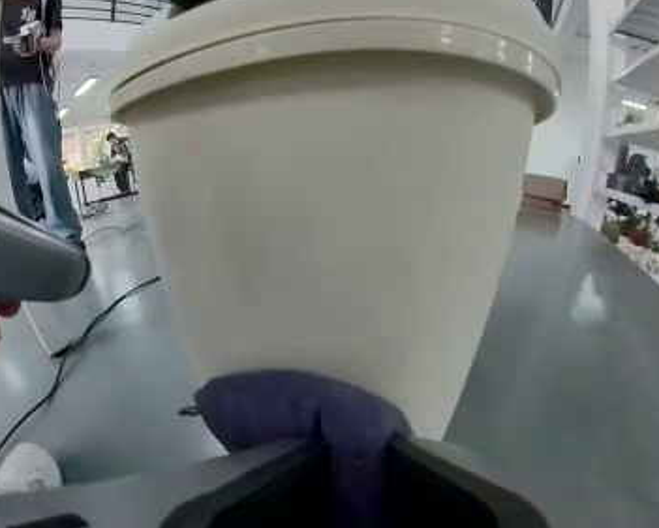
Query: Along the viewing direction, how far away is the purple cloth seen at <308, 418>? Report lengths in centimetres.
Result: around 10.2 centimeters
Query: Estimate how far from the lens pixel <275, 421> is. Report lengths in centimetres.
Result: around 10.7 centimeters
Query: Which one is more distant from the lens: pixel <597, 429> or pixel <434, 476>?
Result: pixel <597, 429>
